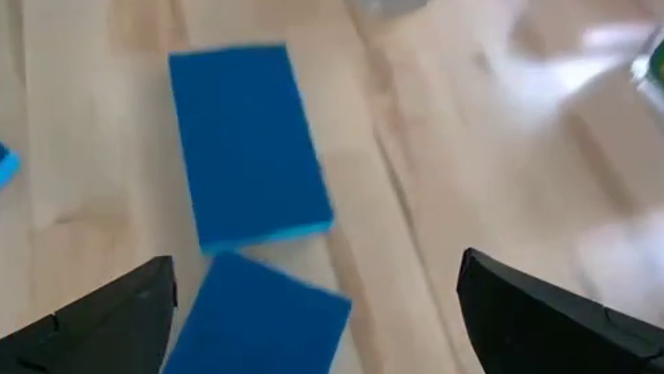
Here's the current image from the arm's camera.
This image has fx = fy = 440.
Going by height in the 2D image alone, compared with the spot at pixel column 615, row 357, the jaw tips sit higher.
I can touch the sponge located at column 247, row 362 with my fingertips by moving 3 centimetres to the left, 7 centimetres down and 5 centimetres forward.
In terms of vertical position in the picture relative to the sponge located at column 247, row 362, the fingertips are further up.
